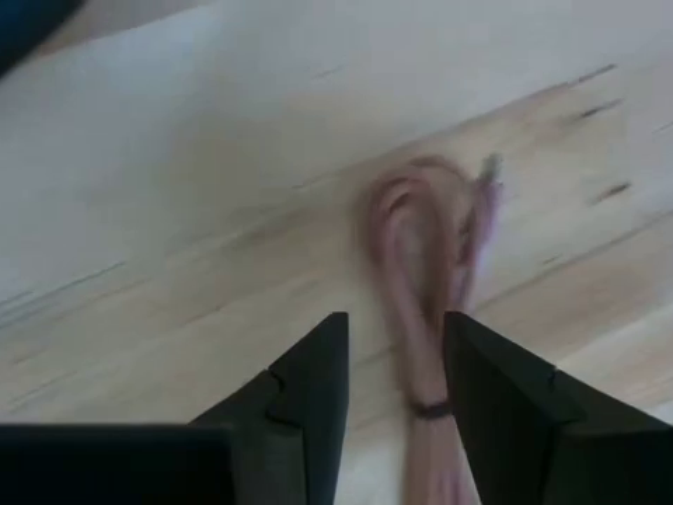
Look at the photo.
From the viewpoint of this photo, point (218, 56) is 0.101 meters away.
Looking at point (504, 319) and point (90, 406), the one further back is point (504, 319).
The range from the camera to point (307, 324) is 0.124 meters.
